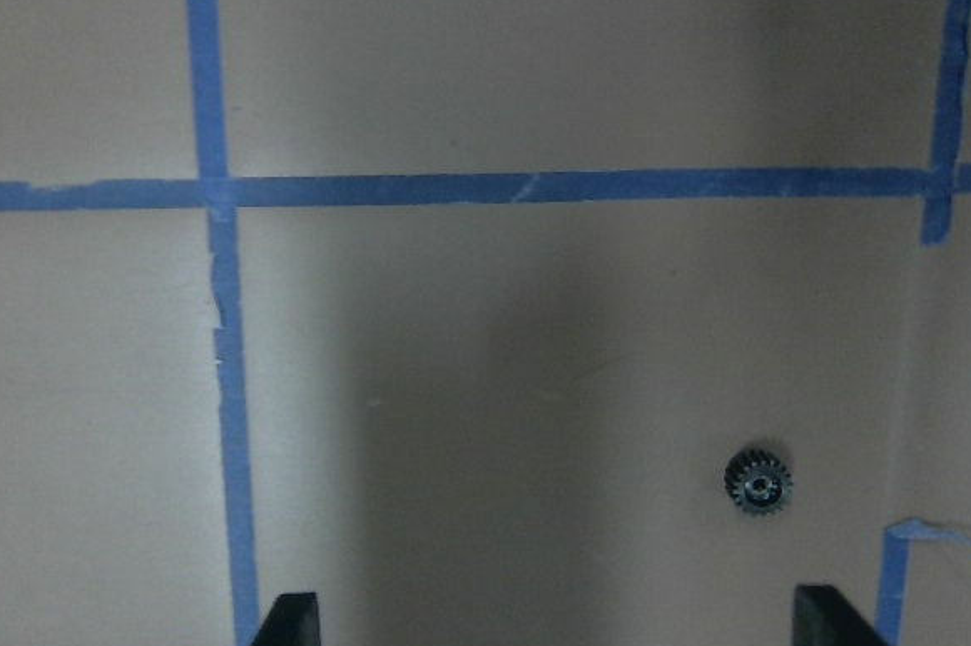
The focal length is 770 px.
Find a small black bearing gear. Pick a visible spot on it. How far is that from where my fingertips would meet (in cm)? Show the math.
Where the fingertips would meet: at (550, 604), depth: about 16.0 cm
Small black bearing gear: at (759, 483), depth: about 27.9 cm
Forward = object depth - fingertip depth = 27.9 - 16.0 = 11.9 cm
Right of the fingertips: about 8.4 cm
Down from the fingertips: about -0.1 cm
Distance = sqrt(forward^2 + right^2 + down^2) = sqrt(11.9^2 + 8.4^2 + (-0.1)^2) = 14.6 cm
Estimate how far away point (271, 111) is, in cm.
25.6
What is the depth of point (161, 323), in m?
0.27
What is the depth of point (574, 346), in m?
0.27
